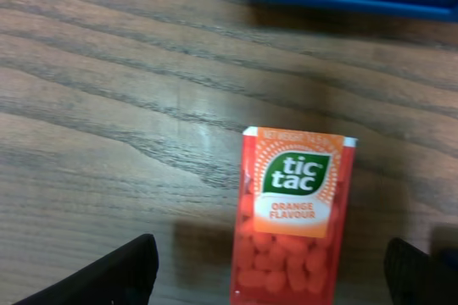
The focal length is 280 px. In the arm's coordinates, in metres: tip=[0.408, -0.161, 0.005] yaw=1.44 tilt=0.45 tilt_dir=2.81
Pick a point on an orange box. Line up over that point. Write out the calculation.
Orange box: pixel (290, 222)
Going straight down, the gripper lands at: (266, 254)
Gap right in the picture ≈ 0.008 m
Gap up in the picture ≈ 0.013 m
Picture right, in the arm's axes = (cos(yaw), sin(yaw)) = (cos(1.44), sin(1.44)) = (0.130, 0.991)
Picture up, in the arm's axes = (-sin(yaw), cos(yaw)) = (-0.991, 0.130)
Move = gap right × picture right + gap up × picture up = 0.008 × (0.130, 0.991) + 0.013 × (-0.991, 0.130) = (-0.012, 0.010) m
Target = tip + move = (0.408, -0.161) + (-0.012, 0.010) = (0.396, -0.151) m
Length of the move = √((-0.012)² + 0.010²) = 0.016 m
Already lined up (within 0.02 m)? 0.016 < 0.02, so yes
